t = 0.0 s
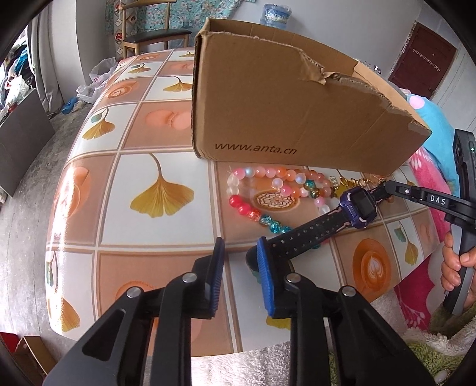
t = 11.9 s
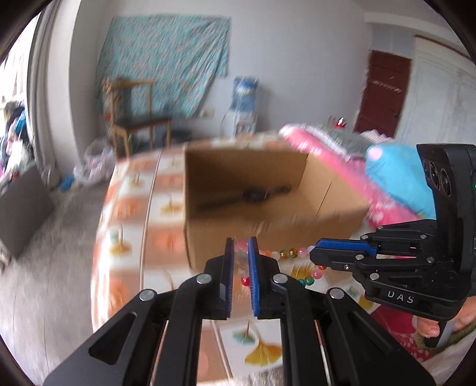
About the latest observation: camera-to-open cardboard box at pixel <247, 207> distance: 0.388m
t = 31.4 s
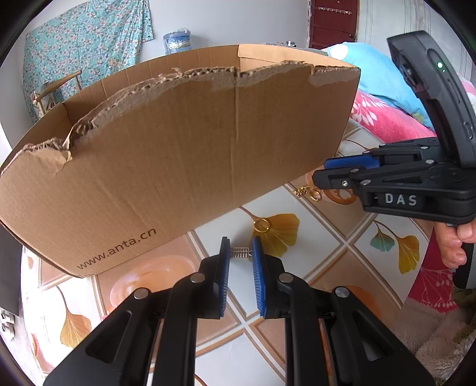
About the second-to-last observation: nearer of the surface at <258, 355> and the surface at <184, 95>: The surface at <258, 355>
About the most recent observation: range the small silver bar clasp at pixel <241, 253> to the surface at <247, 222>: 0.027m
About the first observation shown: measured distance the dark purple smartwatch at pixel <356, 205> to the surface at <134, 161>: 0.223m
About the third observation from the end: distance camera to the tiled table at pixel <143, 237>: 0.121m
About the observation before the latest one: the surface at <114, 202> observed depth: 0.352m
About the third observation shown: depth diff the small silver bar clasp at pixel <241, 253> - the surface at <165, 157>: 0.043m
